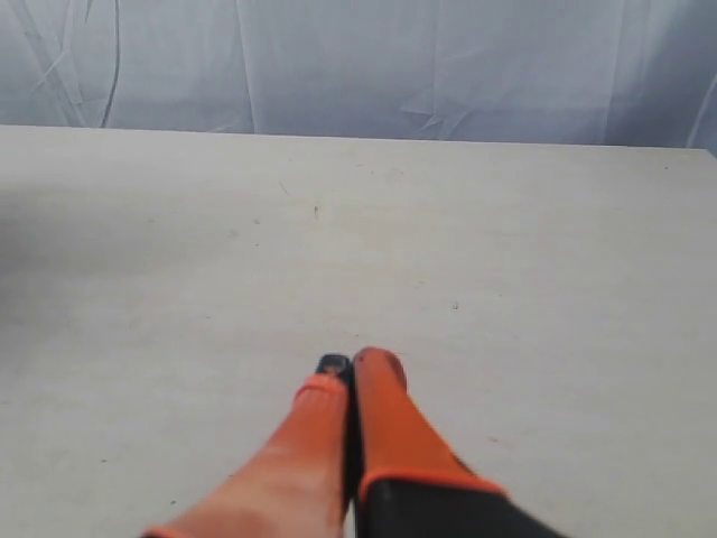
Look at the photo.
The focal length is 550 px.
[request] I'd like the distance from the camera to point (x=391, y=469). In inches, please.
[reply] 2.9 inches.
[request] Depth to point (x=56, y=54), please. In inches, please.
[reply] 29.4 inches.
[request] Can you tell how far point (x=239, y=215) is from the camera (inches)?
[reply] 20.7 inches.
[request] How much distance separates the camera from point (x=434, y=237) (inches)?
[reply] 19.5 inches.
